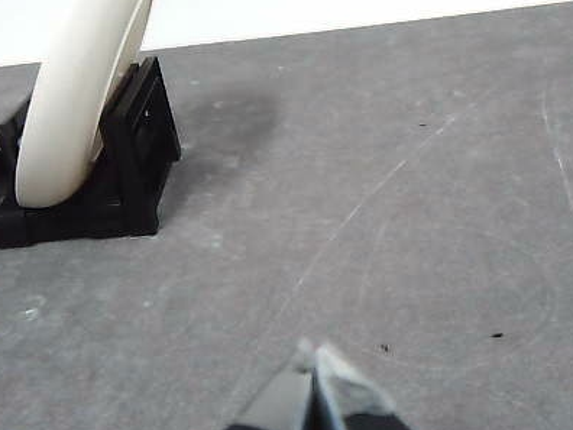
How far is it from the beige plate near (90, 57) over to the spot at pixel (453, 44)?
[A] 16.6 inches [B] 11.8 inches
[A]
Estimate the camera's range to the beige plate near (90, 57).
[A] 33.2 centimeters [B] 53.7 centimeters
[A]
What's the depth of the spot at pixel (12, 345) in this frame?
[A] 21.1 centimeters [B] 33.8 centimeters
[B]
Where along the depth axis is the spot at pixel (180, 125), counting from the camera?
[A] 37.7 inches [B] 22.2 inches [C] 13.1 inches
[B]
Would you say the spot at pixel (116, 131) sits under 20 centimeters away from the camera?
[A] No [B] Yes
[A]
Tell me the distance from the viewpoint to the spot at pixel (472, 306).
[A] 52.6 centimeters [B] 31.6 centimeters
[B]
